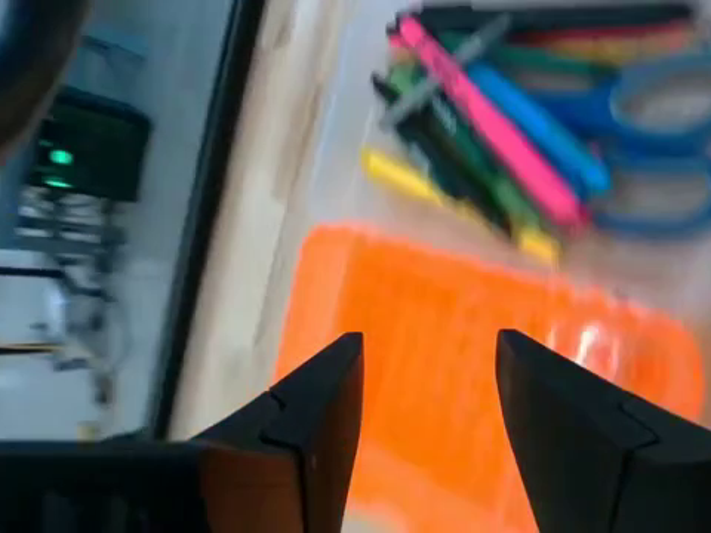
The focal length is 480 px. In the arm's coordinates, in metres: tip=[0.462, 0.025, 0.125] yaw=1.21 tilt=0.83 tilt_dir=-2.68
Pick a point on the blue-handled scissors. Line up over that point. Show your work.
Blue-handled scissors: at (659, 133)
Spot straight below the gripper: (595, 355)
Gap right in the image ~ 0.036 m
Gap up in the image ~ 0.084 m
Image right, in the arm's axes = (cos(yaw), sin(yaw)) = (cos(1.21), sin(1.21)) = (0.353, 0.936)
Image up, in the arm's axes = (-sin(yaw), cos(yaw)) = (-0.936, 0.353)
Move = gap right * image right + gap up * image up = 0.036 * (0.353, 0.936) + 0.084 * (-0.936, 0.353) = (-0.066, 0.063) m
New position = tip + move = (0.462, 0.025) + (-0.066, 0.063) = (0.396, 0.088) m
Length of the move = sqrt((-0.066)**2 + 0.063**2) = 0.091 m
Lined up before moving (within 0.02 m)? 0.091 >= 0.02, so no
